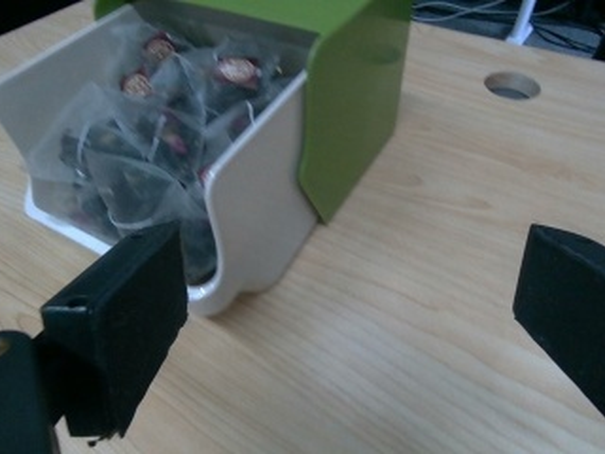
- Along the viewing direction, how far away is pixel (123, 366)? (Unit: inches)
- Around 2.7 in.
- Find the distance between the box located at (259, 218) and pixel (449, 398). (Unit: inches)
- Around 5.0 in.
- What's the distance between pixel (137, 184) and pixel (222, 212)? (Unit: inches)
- Around 2.1 in.
